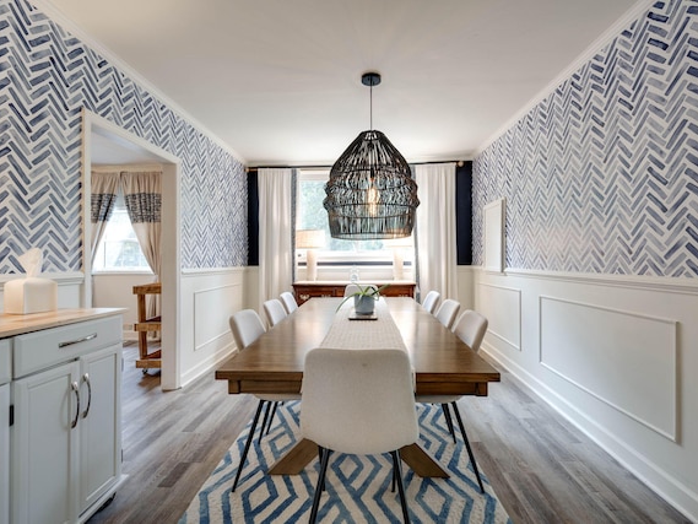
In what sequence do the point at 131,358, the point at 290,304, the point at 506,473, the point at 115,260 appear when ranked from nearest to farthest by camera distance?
the point at 506,473, the point at 290,304, the point at 131,358, the point at 115,260

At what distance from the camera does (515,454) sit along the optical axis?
7.04 ft

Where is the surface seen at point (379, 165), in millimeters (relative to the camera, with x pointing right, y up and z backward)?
(191, 601, -2352)

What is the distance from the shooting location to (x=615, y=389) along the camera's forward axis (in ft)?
7.10

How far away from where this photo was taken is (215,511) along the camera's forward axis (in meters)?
1.68

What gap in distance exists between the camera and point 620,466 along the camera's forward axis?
2.02 meters

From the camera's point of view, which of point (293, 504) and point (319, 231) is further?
point (319, 231)

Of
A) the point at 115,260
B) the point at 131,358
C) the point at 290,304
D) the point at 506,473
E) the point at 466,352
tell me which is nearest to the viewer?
the point at 466,352

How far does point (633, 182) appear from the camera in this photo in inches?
79.1

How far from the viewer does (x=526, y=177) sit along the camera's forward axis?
11.0 feet

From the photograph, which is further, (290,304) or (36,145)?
(290,304)

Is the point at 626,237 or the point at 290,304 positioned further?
the point at 290,304

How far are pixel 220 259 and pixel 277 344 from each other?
2.72 m

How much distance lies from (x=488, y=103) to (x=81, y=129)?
299cm

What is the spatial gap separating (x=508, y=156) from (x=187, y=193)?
3116 millimetres

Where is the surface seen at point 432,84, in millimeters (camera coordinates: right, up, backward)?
(624, 1328, -2831)

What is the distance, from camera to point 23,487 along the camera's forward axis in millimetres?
1282

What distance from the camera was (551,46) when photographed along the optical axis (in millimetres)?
2333

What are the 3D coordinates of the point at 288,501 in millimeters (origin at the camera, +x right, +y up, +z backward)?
(-276, -1099, -1746)

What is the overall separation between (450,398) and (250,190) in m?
4.19

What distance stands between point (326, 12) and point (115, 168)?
4332mm

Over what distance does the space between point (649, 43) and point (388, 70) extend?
145 centimetres

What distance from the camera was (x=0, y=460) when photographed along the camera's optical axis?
121cm
